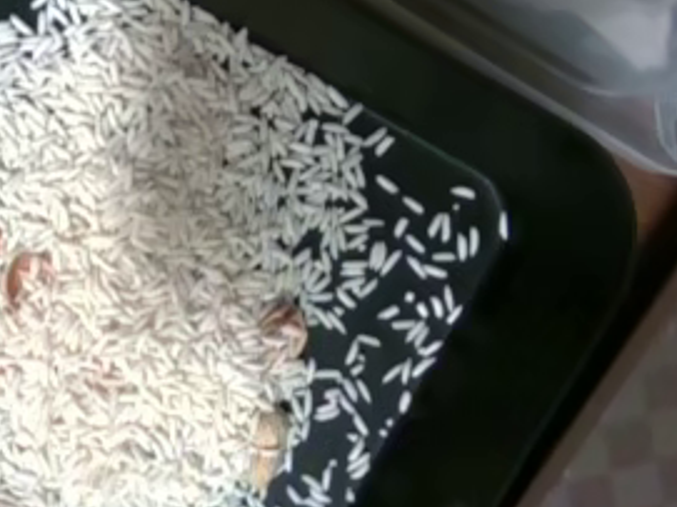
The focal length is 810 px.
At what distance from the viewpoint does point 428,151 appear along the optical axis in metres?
0.208

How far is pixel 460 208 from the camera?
212 millimetres

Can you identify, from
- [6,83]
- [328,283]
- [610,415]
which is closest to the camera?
[6,83]

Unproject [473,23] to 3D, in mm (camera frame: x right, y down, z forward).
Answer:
(31, -55, 205)

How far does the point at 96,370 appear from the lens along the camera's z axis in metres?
0.191

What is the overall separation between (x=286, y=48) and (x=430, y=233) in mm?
58

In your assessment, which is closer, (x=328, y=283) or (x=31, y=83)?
(x=31, y=83)

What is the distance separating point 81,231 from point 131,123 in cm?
2.8

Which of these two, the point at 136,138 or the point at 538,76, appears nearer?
the point at 136,138

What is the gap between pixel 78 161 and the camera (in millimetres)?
186

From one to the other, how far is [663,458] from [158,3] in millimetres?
175

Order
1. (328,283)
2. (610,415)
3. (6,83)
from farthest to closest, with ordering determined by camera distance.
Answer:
(610,415) > (328,283) > (6,83)

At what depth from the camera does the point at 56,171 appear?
18.5 cm

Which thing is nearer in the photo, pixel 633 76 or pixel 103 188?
pixel 103 188

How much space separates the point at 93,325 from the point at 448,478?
100 mm

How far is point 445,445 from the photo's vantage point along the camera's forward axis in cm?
21.8

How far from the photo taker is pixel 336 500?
214 millimetres

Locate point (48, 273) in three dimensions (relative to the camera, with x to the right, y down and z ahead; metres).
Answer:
(-0.070, 0.005, 0.187)

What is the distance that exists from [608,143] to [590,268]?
4.0 cm

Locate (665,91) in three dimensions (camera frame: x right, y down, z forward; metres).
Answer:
(0.077, -0.039, 0.214)

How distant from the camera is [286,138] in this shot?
19.9cm

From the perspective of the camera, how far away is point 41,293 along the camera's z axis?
18.7 centimetres
